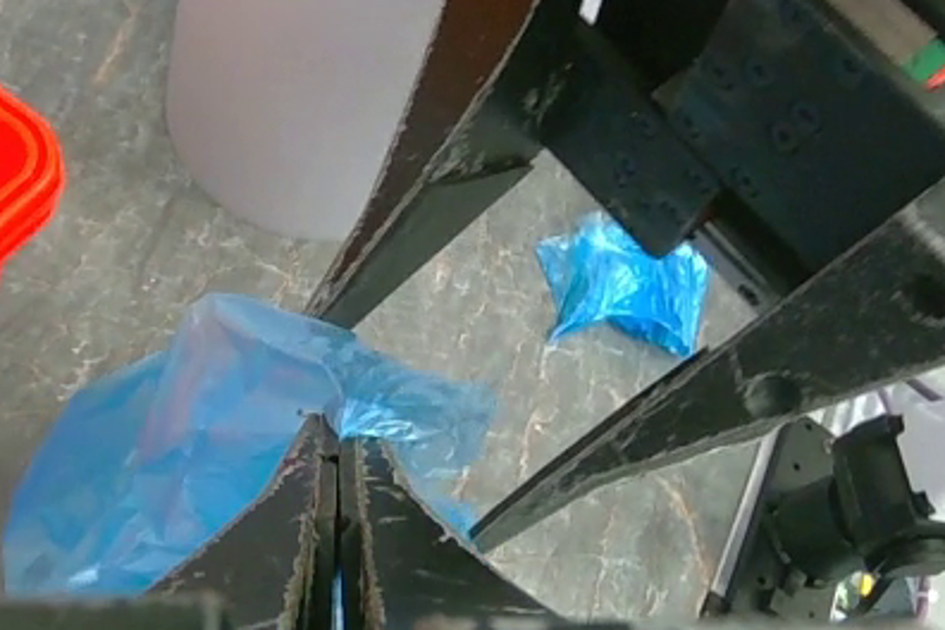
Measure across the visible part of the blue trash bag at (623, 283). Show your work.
True size ≈ 12.7 cm
Edges: (544, 273), (705, 294)
Size in pixels = √((705 − 544)² + (294 − 273)²) = 162 px
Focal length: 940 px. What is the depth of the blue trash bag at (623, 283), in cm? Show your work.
Depth = focal length × true size ÷ size in pixels = 940 × 12.7 ÷ 162 = 73.7 cm
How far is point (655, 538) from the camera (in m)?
0.621
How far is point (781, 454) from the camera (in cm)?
65.2
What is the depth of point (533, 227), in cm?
71.5
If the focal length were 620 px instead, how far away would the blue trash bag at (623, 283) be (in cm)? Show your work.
Depth = focal length × true size ÷ size in pixels = 620 × 12.7 ÷ 162 = 48.6 cm
